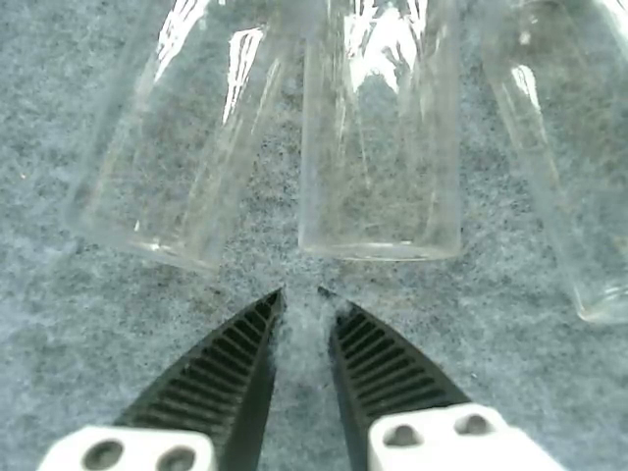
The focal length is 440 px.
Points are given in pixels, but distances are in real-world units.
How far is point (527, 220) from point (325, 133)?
0.07 meters

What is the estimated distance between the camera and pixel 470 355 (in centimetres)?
13.0

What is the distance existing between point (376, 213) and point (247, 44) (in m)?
0.07

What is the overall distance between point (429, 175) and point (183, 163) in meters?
0.08

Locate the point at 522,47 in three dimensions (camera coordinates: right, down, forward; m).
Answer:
(0.064, -0.058, 0.138)

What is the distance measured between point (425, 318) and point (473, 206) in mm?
37

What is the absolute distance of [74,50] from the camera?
0.14 metres

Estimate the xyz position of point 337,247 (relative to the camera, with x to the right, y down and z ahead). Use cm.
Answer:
(0.7, 0.4, 13.5)

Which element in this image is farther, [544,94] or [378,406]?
[544,94]

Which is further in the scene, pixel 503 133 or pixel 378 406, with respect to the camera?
pixel 503 133

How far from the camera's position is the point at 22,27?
0.476 feet

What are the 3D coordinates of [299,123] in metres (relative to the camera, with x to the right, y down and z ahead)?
(-0.005, -0.034, 0.138)

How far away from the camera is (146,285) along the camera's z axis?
13.6 centimetres

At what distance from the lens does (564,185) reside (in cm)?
13.4

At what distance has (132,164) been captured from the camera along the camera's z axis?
0.458 ft

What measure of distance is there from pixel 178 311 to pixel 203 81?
7.2 cm

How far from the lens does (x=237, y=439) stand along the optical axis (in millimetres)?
84

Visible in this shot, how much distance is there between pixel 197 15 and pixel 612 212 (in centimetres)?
14.2

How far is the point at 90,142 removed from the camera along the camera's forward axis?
14.1cm

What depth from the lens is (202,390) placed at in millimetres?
92

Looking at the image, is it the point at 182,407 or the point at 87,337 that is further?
the point at 87,337
